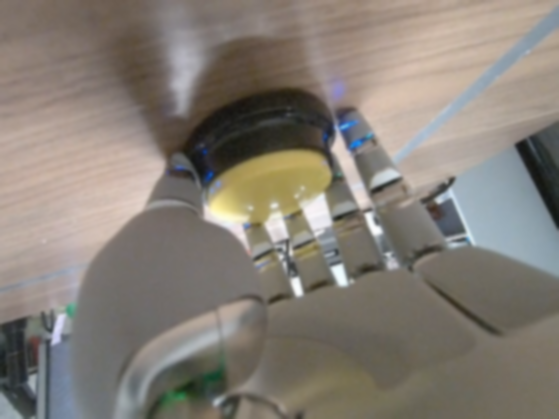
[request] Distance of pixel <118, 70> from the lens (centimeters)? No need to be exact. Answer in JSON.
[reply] {"result_cm": 7}
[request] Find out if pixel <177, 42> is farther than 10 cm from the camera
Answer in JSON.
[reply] {"result": false}
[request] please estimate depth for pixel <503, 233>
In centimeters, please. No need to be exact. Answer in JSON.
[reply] {"result_cm": 141}
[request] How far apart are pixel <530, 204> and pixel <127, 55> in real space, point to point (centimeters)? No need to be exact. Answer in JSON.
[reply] {"result_cm": 189}
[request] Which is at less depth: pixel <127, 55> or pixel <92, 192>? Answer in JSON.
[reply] {"result": "pixel <127, 55>"}
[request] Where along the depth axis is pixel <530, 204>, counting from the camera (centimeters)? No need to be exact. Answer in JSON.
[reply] {"result_cm": 145}
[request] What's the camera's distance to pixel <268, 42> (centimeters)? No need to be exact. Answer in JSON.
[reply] {"result_cm": 8}
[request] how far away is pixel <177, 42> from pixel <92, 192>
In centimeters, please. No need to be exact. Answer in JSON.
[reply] {"result_cm": 9}
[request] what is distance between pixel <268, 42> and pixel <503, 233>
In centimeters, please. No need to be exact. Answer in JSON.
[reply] {"result_cm": 173}
